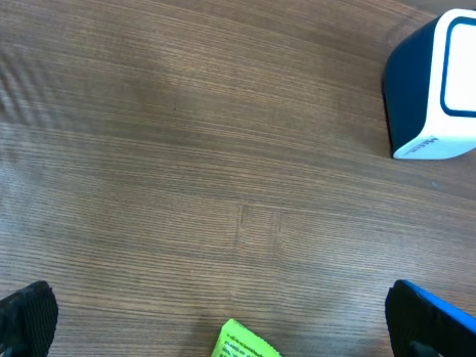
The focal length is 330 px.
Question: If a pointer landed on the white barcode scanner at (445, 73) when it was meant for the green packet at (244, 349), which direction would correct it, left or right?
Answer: left

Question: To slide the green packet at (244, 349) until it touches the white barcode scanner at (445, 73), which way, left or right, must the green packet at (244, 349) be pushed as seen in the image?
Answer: right

